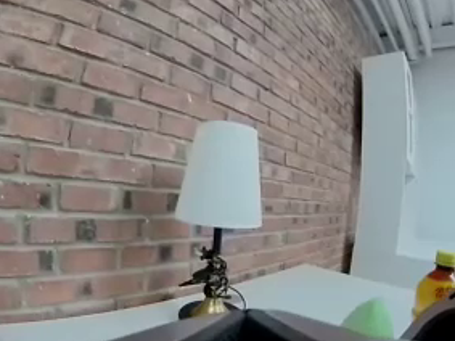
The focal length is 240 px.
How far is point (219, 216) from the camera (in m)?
0.375
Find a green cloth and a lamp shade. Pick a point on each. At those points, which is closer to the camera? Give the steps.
Green cloth: at (372, 319), depth ≈ 17.5 cm
Lamp shade: at (222, 172), depth ≈ 38.8 cm
Depths: 17.5 < 38.8
Closer: green cloth
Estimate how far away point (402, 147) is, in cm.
122.5
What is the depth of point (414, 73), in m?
2.228
